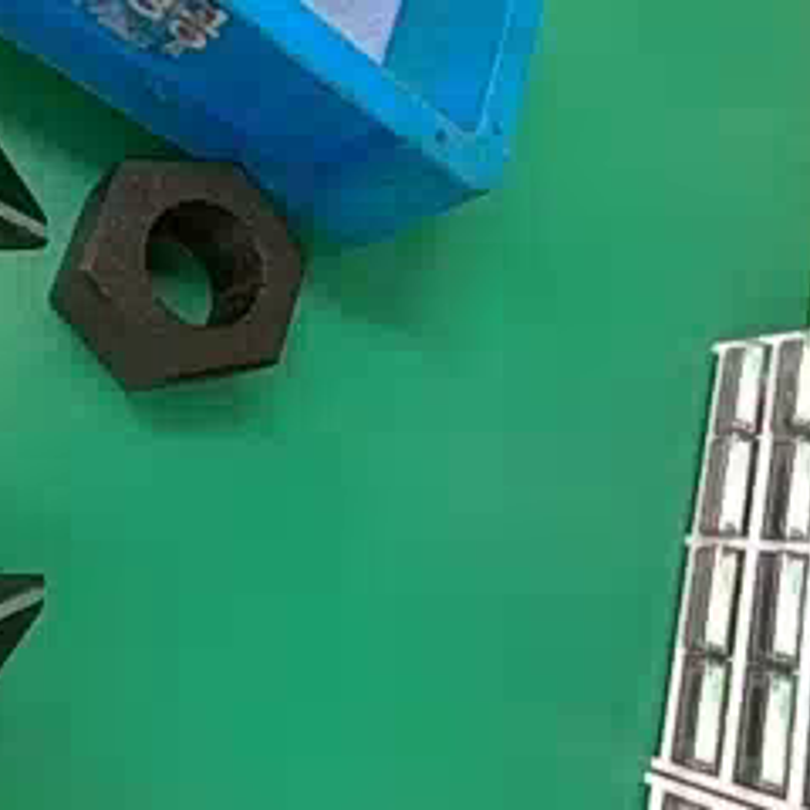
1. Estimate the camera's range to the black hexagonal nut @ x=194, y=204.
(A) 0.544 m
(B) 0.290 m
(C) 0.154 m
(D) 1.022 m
(B)
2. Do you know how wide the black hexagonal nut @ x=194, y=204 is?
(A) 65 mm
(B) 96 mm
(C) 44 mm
(B)
